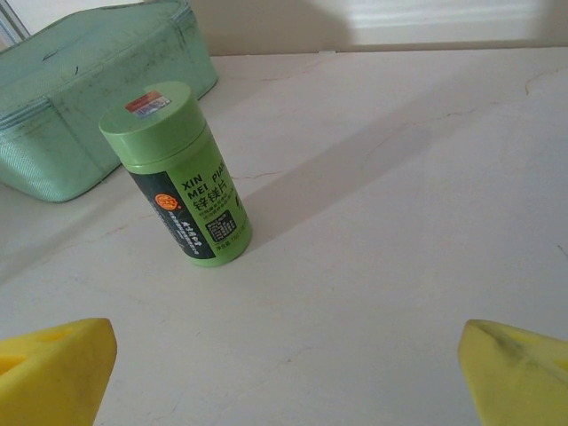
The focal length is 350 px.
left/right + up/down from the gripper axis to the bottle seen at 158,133 Left 0.060 metres and up 0.033 metres
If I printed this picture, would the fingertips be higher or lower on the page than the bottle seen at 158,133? Lower
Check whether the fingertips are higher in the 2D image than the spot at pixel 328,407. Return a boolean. True
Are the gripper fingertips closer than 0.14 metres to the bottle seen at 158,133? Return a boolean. True
